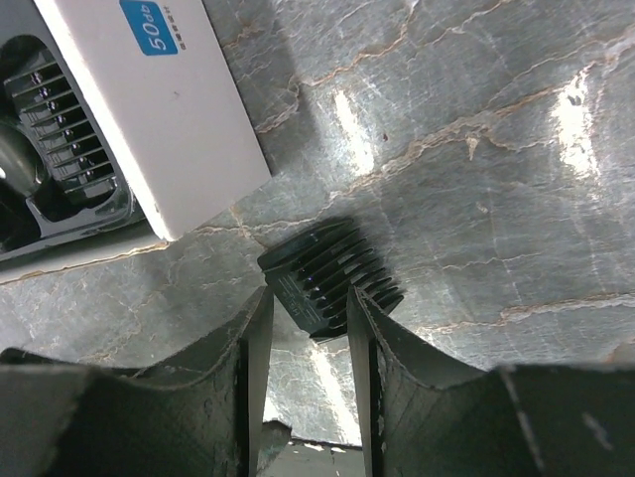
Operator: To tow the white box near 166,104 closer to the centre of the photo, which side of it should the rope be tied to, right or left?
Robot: right
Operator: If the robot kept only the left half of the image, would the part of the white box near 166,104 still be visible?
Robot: yes
